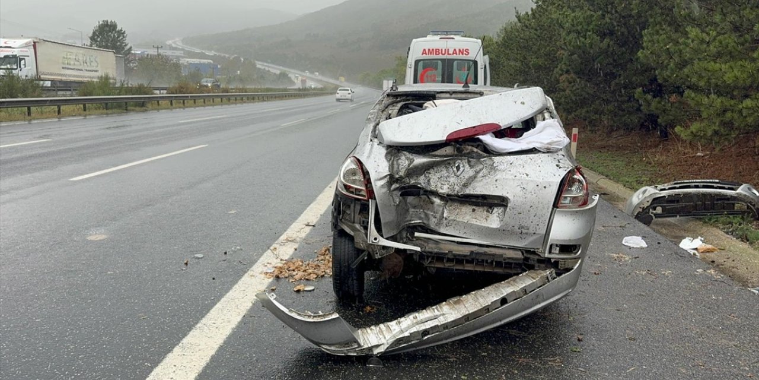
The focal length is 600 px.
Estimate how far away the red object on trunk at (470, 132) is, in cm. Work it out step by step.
Opposite edges: (445, 138), (500, 125)
Actual size ≈ 37.2 cm
Size in the image = √((500 − 445)² + (138 − 125)²) = 57 px
Depth = focal length × actual size ÷ size in the image = 600 × 37.2 ÷ 57 = 391.6 cm
